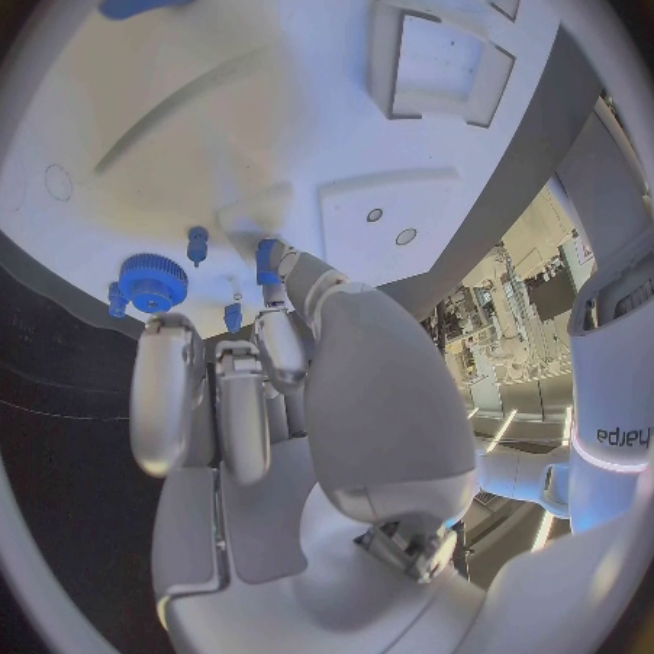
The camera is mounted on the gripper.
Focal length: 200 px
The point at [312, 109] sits 7.2cm from the camera.
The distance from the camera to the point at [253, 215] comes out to 11.5cm.
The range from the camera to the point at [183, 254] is 12.4cm.
